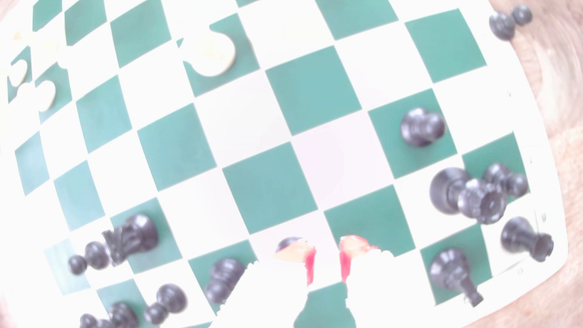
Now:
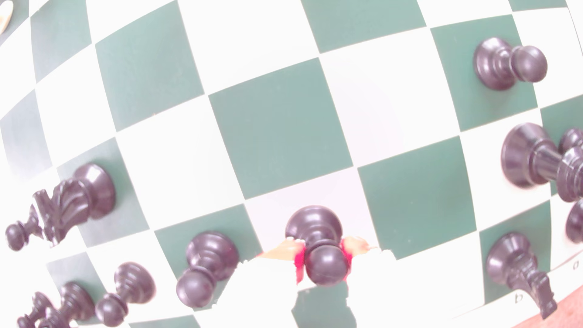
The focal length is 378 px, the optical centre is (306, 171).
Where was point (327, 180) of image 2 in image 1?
[302, 220]
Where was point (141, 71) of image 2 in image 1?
[173, 151]
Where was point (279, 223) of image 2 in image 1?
[270, 249]
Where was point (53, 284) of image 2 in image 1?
[102, 305]
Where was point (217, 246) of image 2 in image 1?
[232, 266]
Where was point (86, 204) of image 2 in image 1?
[138, 240]
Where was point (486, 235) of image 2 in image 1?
[426, 251]
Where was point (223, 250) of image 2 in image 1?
[236, 269]
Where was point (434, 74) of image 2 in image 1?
[371, 142]
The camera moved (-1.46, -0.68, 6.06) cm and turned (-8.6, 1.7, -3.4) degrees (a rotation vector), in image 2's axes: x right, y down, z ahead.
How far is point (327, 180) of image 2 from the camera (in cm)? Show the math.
In image 1: (302, 220)
Lens distortion: small
With the camera's turn undone = (302, 220) rotated by (8.6, -1.7, 3.4) degrees = (290, 162)
Shift in x = 290 - 327 = -37 px
Pixels from centre = 290 - 306 = -16 px
Depth = (focal length · move right - pixels from centre · move ahead) / shift = (378 · (-1.46) - (-16) · 6.06) / (-37) = (-551.88 - (-96.96)) / (-37) = -454.92 / (-37) = 12.3 cm
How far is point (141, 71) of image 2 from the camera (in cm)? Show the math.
In image 1: (173, 151)
Lens distortion: too large to triangulate
Depth ≈ 11.2 cm
